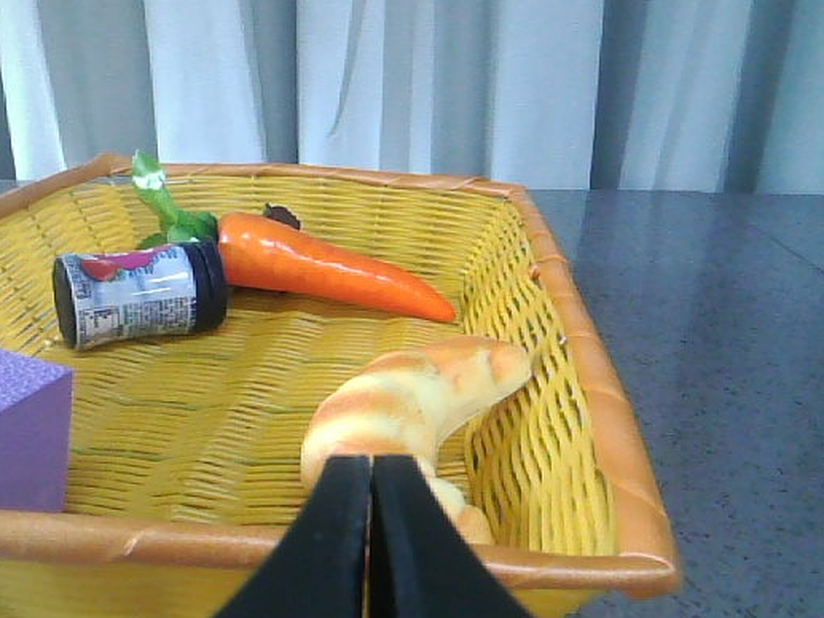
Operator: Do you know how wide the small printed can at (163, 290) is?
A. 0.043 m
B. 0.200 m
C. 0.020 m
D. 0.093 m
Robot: A.
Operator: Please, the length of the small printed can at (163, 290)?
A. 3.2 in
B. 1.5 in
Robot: A.
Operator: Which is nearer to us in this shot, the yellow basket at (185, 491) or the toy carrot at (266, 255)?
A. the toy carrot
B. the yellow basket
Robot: B.
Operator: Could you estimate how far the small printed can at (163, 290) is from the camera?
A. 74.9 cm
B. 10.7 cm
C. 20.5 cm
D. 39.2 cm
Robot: D.
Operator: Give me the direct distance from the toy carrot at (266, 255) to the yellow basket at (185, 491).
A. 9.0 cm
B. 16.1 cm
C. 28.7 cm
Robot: B.
